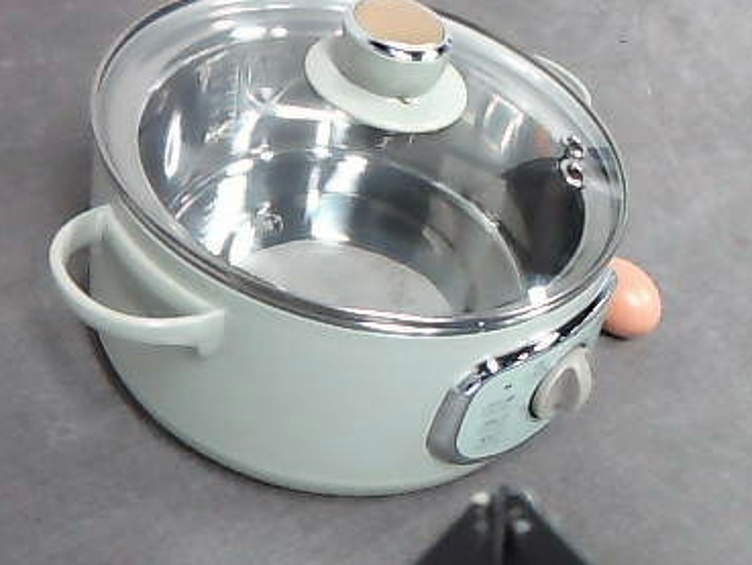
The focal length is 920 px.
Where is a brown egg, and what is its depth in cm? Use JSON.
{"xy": [636, 298], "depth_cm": 55.6}
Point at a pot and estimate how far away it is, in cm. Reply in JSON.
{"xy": [351, 225], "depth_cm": 53.1}
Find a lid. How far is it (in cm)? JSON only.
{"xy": [473, 190], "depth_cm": 52.0}
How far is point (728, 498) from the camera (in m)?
0.51
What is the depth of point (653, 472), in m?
0.51
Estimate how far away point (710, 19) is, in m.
0.91
